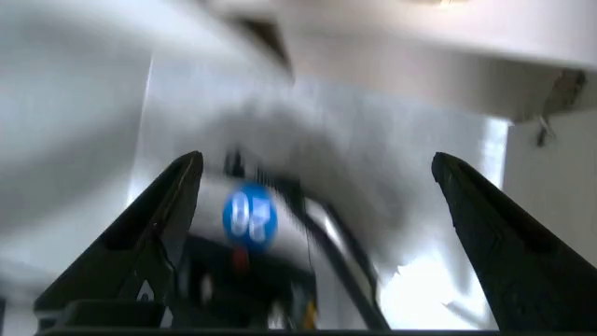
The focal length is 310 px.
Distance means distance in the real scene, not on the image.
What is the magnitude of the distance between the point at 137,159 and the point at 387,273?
71.0 centimetres

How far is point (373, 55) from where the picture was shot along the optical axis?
1.710ft

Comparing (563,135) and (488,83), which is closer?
(563,135)

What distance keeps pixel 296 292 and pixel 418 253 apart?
29.9 cm

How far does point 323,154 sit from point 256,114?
0.18 m

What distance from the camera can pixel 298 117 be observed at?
69.5 cm

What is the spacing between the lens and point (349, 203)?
2.221 ft

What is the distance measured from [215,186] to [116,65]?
0.45m

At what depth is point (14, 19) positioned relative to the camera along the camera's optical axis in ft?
1.69

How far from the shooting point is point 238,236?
50.7 cm

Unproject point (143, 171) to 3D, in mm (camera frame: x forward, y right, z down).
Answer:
(837, -421, 10)

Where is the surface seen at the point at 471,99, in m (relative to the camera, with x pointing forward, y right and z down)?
(0.484, 0.281, -0.109)

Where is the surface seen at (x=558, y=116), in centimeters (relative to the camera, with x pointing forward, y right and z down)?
(35.5, 30.9, -6.1)

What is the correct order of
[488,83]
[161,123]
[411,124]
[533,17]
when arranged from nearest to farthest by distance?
[533,17]
[488,83]
[411,124]
[161,123]

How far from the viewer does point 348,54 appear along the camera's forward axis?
0.53 meters

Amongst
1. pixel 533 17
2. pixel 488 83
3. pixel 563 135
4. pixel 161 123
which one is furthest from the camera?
pixel 161 123

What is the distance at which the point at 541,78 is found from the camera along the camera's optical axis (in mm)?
421

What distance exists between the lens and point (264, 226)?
1.612 feet

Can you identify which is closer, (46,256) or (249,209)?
(249,209)

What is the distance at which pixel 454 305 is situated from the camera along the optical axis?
63.9 cm

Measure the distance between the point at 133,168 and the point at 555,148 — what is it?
90.3 cm

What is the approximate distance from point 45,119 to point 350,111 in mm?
623

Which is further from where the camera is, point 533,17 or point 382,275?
point 382,275
